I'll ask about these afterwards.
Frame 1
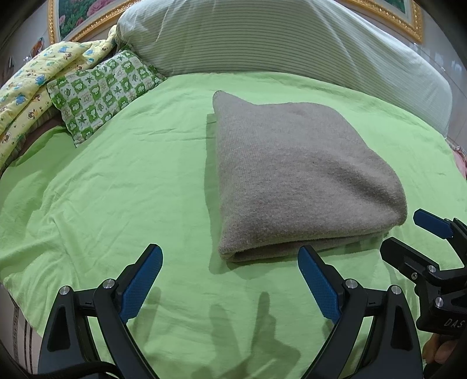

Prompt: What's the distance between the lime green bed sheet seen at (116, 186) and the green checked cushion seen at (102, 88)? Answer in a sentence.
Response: The distance separating the lime green bed sheet seen at (116, 186) and the green checked cushion seen at (102, 88) is roughly 15.4 inches.

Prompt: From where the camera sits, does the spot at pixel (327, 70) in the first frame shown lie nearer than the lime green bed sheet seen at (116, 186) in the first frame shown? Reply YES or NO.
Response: NO

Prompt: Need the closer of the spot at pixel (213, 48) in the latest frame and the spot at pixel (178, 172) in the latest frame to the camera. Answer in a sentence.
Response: Of the spot at pixel (178, 172) in the latest frame and the spot at pixel (213, 48) in the latest frame, the one nearer the lens is the spot at pixel (178, 172) in the latest frame.

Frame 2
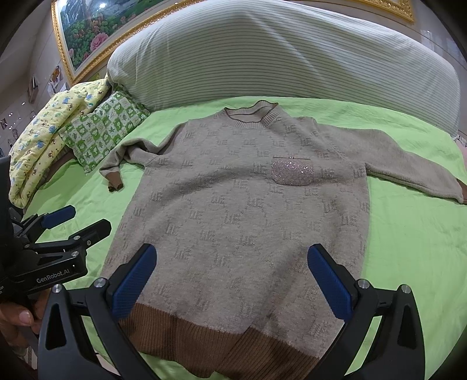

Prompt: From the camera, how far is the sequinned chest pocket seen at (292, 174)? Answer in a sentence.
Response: Looking through the camera, the sequinned chest pocket seen at (292, 174) is about 12.8 inches away.

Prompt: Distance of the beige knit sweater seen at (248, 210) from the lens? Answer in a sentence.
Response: Relative to the camera, the beige knit sweater seen at (248, 210) sits at a depth of 11.3 inches.

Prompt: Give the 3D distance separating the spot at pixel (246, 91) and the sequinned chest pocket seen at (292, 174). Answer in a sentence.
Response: As the crow flies, the spot at pixel (246, 91) to the sequinned chest pocket seen at (292, 174) is 14.2 inches.

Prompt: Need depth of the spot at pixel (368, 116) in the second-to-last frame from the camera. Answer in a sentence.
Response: From the lens, the spot at pixel (368, 116) in the second-to-last frame is about 14.9 inches away.

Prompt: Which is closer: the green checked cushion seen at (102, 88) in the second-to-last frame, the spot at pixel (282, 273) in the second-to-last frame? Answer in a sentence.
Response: Of the spot at pixel (282, 273) in the second-to-last frame and the green checked cushion seen at (102, 88) in the second-to-last frame, the one nearer the lens is the spot at pixel (282, 273) in the second-to-last frame.

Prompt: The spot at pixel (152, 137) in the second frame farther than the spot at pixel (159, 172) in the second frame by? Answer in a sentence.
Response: Along the optical axis, the spot at pixel (152, 137) in the second frame lies beyond the spot at pixel (159, 172) in the second frame by 5.9 inches.

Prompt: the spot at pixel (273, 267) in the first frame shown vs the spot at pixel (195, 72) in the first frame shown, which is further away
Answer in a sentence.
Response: Of the spot at pixel (273, 267) in the first frame shown and the spot at pixel (195, 72) in the first frame shown, the camera is farther from the spot at pixel (195, 72) in the first frame shown.

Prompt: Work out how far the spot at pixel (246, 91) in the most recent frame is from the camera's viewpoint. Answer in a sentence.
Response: The spot at pixel (246, 91) in the most recent frame appears at a camera distance of 20.7 inches.

